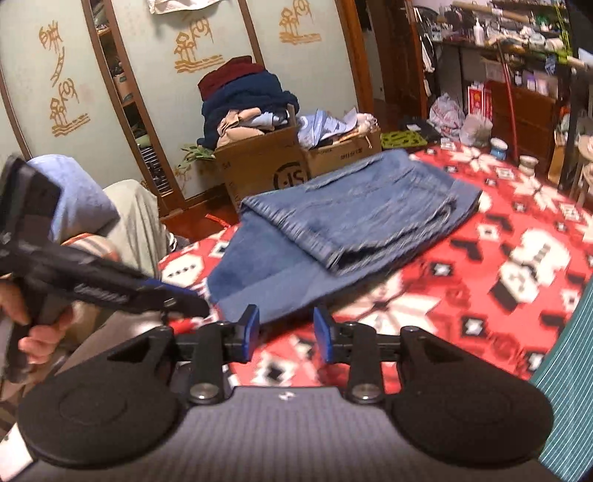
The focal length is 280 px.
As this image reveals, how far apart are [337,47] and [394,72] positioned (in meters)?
0.985

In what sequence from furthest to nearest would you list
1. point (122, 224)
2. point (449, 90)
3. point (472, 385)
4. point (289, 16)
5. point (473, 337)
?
point (449, 90), point (289, 16), point (122, 224), point (473, 337), point (472, 385)

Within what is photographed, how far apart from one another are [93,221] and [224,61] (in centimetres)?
125.2

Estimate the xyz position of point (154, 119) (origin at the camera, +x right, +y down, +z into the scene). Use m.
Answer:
(-0.739, -0.711, 1.301)

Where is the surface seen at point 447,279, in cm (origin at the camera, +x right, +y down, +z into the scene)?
(15.2, 3.2, 22.8)

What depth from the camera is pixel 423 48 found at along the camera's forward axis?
1.362 meters

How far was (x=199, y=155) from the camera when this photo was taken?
118.8 cm

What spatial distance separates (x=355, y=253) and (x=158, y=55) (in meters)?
1.540

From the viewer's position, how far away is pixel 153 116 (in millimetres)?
1292

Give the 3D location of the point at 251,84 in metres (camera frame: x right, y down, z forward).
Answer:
(-0.168, -0.769, 1.146)

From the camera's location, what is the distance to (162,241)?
2.752 feet

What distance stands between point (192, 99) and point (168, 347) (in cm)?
157.3

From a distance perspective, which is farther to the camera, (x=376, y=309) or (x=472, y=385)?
(x=376, y=309)

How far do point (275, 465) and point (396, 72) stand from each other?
106.94 inches

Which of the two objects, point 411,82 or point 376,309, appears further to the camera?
point 411,82

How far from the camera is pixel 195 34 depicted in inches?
43.50

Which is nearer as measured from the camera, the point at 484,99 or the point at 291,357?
the point at 291,357

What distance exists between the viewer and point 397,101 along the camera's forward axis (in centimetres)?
219.3

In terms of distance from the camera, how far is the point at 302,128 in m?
1.390

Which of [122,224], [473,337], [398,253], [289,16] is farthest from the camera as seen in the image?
[289,16]

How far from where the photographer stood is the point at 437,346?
0.073m

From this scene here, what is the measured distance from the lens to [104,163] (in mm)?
1338

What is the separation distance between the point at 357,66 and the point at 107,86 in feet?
5.006
